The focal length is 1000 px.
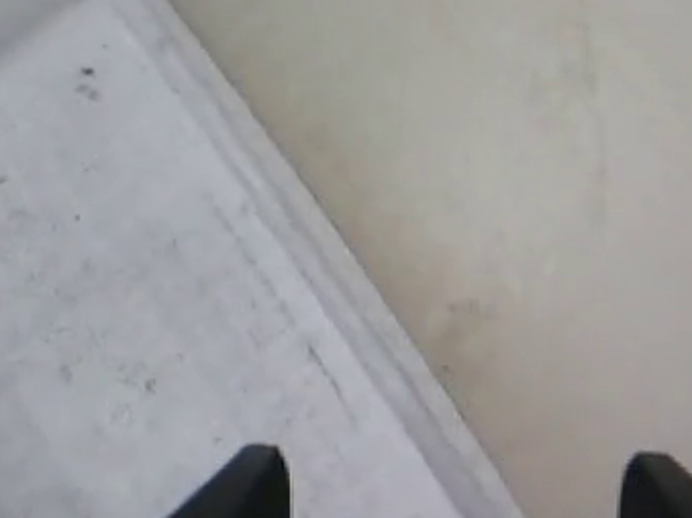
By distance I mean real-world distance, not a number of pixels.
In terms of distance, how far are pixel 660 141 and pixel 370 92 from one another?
6.8 centimetres

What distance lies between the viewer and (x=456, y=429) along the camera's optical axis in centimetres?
22.5

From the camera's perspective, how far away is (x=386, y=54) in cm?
23.9

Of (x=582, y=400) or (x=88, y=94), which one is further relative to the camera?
(x=88, y=94)

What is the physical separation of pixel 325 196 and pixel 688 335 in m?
0.089

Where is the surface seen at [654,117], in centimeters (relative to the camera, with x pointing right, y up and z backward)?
(6.9, 3.2, -22.1)

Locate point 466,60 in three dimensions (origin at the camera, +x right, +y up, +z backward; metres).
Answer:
(0.028, 0.047, -0.234)

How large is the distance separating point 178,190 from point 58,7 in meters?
0.058

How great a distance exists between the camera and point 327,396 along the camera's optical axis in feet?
0.766

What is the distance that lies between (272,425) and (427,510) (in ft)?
0.135

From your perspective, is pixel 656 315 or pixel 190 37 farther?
pixel 190 37

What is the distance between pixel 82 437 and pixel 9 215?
59 millimetres

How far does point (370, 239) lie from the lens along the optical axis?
0.773 feet

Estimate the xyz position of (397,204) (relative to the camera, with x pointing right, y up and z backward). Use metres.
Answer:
(0.012, 0.013, -0.235)

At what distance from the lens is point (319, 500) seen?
0.231 metres

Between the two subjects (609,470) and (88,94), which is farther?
(88,94)

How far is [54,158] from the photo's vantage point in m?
0.259

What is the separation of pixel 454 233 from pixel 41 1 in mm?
122

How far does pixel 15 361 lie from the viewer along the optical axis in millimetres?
254

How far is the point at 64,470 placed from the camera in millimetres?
248

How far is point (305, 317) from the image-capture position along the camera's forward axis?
0.778 ft
